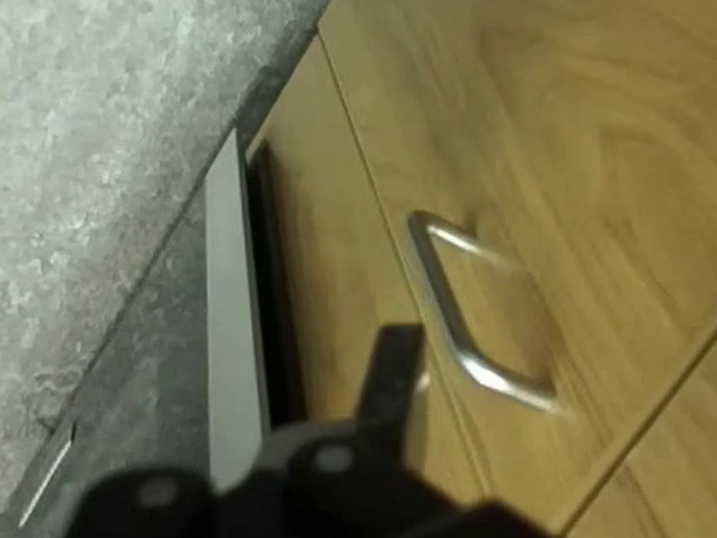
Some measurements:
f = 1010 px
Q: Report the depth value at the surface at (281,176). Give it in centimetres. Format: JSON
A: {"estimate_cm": 67}
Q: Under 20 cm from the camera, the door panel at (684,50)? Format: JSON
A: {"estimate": false}
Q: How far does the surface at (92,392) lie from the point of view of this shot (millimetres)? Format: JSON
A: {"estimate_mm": 811}
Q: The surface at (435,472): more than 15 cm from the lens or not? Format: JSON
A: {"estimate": true}
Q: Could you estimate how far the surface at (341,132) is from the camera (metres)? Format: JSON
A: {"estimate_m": 0.59}
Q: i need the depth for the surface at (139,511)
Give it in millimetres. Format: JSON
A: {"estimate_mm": 110}
